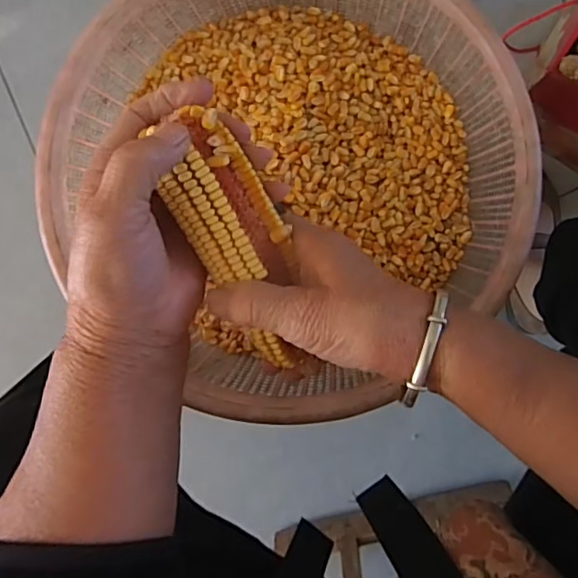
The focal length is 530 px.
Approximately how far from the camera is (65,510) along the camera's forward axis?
278 millimetres

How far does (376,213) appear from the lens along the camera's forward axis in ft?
1.456

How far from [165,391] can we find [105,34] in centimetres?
27.2

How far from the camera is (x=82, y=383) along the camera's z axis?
27.9 centimetres

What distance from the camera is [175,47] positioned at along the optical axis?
45.0 centimetres

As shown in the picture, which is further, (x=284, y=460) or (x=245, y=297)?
(x=284, y=460)

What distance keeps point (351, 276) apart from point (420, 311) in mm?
39

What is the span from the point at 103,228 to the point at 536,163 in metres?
0.291

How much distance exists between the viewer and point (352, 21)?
0.447 meters

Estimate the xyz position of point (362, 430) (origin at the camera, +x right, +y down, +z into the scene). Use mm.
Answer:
(108, 191, 778)

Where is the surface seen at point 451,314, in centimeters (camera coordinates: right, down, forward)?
(8.1, 1.2, 26.0)

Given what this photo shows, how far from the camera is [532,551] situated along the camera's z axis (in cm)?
33.8

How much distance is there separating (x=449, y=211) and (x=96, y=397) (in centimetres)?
30.6

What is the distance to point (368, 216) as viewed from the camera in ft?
1.454

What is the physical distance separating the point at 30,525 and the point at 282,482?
1.751 feet

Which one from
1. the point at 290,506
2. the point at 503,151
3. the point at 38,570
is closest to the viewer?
the point at 38,570

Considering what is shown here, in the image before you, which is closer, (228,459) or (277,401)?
(277,401)

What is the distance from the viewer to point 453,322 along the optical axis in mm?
257

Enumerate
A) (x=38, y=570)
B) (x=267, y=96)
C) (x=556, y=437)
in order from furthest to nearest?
(x=267, y=96) → (x=38, y=570) → (x=556, y=437)

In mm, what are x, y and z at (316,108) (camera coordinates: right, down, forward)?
(24, -155, 440)

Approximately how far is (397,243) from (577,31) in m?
0.293

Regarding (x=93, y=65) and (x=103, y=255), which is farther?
(x=93, y=65)

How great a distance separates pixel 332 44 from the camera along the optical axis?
443mm
